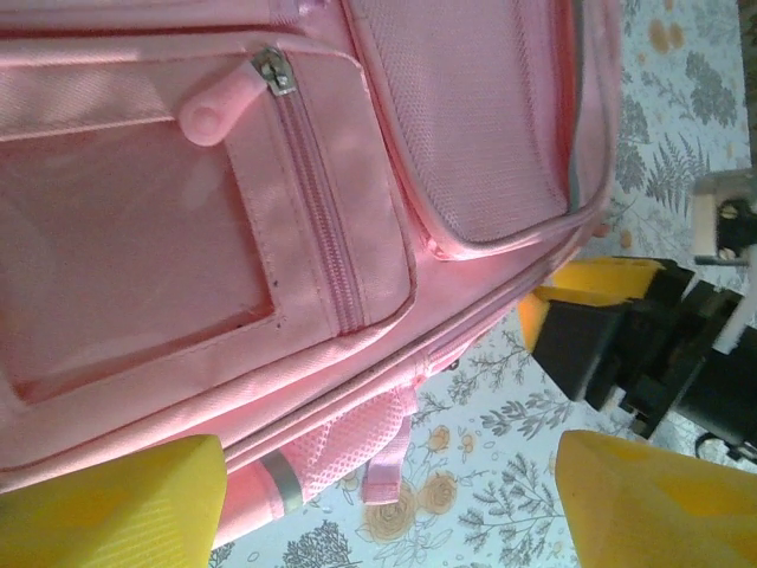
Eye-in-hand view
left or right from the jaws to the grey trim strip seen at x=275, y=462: Left
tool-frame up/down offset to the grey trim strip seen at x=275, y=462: 0.081 meters down
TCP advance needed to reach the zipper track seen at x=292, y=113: 0.099 meters
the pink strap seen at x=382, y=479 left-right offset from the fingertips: 0.002 meters to the left
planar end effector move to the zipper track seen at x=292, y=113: 0.033 meters to the left, 0.056 meters up
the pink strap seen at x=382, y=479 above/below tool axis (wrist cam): 0.165 meters down
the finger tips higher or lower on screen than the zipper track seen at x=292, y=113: Lower
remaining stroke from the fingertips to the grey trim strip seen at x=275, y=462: 0.073 meters
